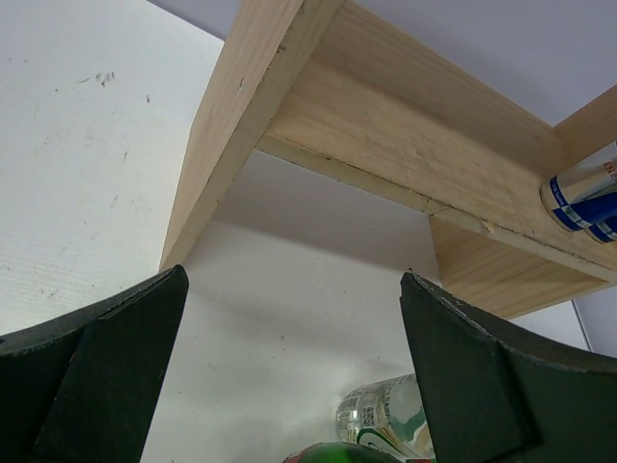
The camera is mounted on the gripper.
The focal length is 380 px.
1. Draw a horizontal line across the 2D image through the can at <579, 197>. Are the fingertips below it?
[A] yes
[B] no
A
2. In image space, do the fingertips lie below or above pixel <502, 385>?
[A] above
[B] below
A
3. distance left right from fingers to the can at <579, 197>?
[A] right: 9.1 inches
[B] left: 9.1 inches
A
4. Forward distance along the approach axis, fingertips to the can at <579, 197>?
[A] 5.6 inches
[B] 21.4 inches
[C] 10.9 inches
A
